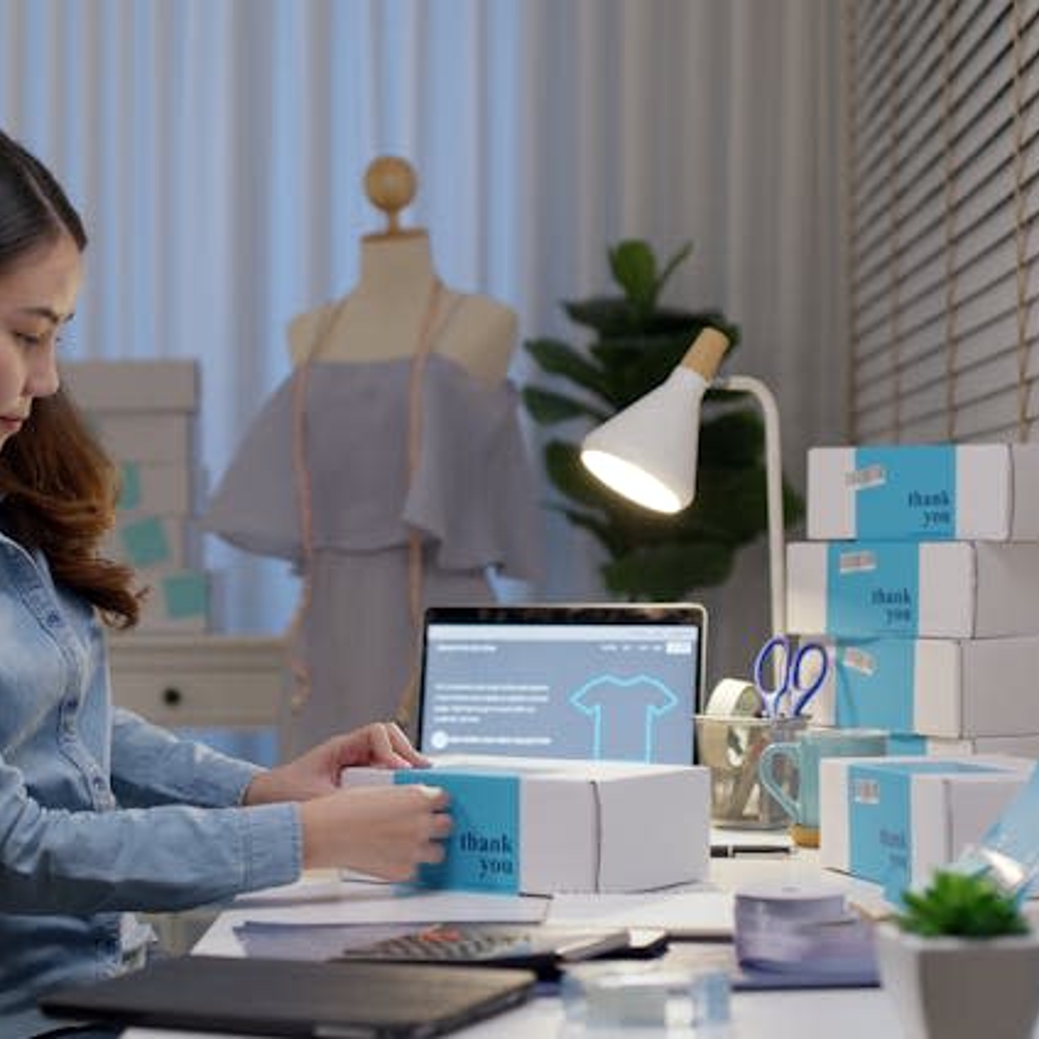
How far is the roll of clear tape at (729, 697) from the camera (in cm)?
222.3
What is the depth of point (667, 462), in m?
2.15
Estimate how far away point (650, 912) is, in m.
1.62
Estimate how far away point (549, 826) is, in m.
1.70
